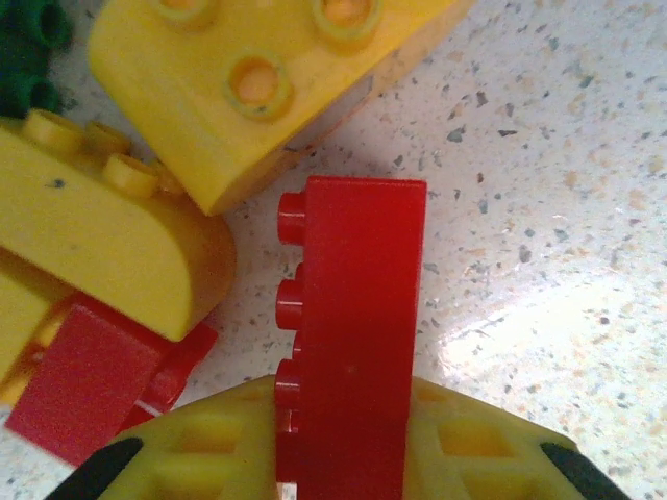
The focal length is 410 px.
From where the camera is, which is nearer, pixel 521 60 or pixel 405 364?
pixel 405 364

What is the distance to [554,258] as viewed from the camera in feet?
0.33

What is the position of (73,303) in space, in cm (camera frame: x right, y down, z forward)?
(-4.9, 1.0, 7.6)

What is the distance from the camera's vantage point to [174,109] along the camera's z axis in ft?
0.20

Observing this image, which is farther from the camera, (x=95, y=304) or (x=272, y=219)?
(x=272, y=219)

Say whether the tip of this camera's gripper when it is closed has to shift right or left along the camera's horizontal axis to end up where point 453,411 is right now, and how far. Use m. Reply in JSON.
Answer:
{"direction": "right", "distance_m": 0.020}

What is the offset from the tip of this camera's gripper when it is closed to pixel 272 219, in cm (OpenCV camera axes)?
(-1.6, -4.2, 0.8)

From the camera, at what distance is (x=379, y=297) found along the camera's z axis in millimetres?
69

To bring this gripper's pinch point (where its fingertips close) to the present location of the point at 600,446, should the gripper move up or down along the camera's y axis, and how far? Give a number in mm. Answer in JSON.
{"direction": "down", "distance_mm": 20}

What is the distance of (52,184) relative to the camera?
69mm

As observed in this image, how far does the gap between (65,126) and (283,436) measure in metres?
0.07

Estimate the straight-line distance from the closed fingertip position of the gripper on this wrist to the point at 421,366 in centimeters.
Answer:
2.6

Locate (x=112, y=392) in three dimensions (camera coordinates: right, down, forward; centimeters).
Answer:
(-4.2, 2.7, 7.6)

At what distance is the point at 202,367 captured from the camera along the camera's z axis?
0.357 feet

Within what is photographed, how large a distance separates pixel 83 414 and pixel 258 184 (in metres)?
0.06

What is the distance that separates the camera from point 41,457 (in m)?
0.12

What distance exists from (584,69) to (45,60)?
0.12m

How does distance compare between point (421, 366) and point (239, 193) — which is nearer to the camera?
point (239, 193)

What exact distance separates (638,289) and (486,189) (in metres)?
0.05

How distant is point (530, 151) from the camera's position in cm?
9.7

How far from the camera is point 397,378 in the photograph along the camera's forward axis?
7.1cm

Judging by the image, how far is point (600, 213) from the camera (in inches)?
3.88

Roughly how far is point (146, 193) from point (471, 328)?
82mm

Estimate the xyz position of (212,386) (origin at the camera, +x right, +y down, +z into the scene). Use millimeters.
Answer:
(-33, 37, 110)

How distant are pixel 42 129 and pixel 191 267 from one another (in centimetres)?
3.5
